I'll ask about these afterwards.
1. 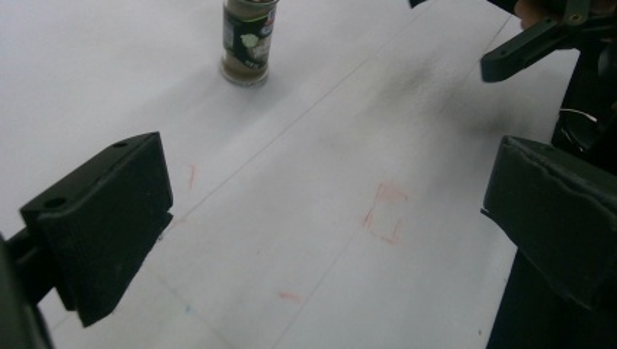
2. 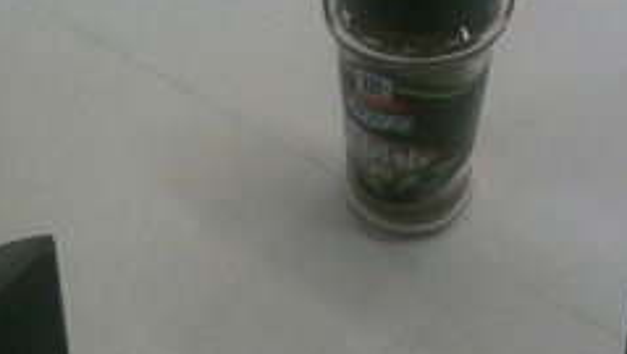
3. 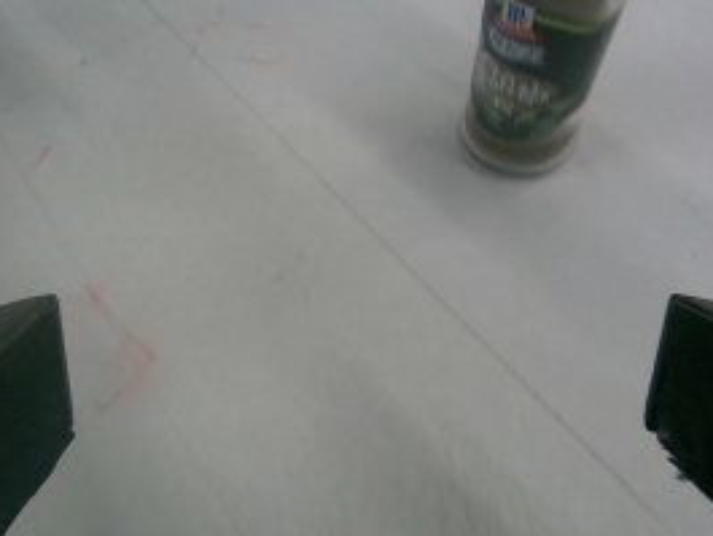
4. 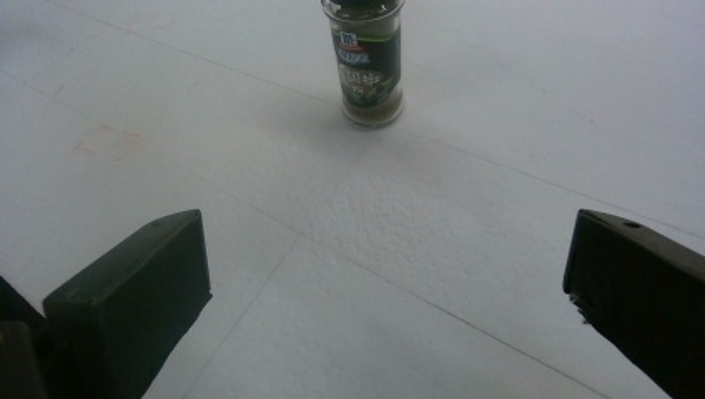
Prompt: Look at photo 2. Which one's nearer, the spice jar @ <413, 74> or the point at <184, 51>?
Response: The spice jar @ <413, 74>

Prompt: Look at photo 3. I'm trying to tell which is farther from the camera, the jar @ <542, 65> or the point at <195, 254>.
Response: The point at <195, 254>

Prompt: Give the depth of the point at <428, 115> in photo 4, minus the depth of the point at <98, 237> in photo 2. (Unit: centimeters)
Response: 4.1 centimeters

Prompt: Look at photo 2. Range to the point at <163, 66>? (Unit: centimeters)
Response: 24.6 centimeters

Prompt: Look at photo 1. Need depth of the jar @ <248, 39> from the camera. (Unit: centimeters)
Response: 23.0 centimeters

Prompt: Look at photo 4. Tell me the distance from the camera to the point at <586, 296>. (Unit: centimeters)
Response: 8.6 centimeters

